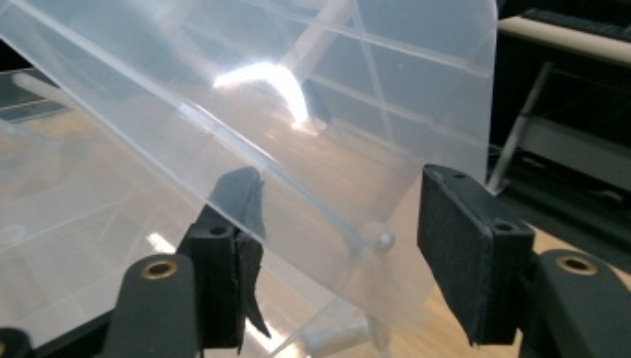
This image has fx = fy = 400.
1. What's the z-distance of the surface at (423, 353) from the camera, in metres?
0.331 metres
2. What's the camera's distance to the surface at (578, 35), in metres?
1.209 metres
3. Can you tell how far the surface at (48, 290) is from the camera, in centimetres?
28.3 centimetres
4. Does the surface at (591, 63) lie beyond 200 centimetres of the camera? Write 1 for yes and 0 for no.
0
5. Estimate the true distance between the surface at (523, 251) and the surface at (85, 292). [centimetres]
29.4 centimetres
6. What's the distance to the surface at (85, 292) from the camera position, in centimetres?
27.9 centimetres
